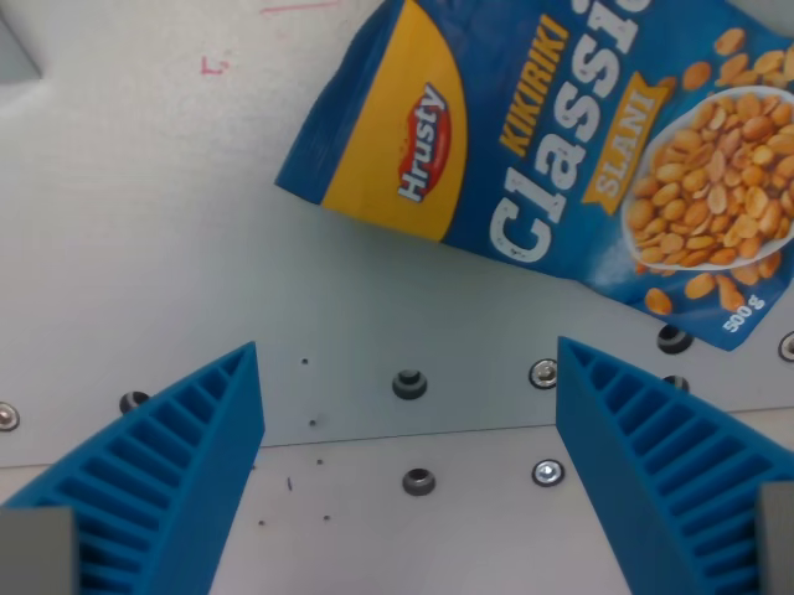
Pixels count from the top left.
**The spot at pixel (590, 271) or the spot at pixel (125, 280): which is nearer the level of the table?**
The spot at pixel (125, 280).

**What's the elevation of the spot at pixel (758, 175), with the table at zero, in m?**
~0.025 meters.

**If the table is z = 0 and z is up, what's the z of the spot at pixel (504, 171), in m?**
~0.034 meters.

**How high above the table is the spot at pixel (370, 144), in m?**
~0.035 meters.

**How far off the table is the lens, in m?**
~0.343 meters.

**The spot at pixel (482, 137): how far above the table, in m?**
~0.034 meters.

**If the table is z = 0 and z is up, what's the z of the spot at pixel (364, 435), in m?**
~0.000 meters.

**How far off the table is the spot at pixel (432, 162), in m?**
~0.034 meters.

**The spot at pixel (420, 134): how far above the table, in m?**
~0.033 meters.

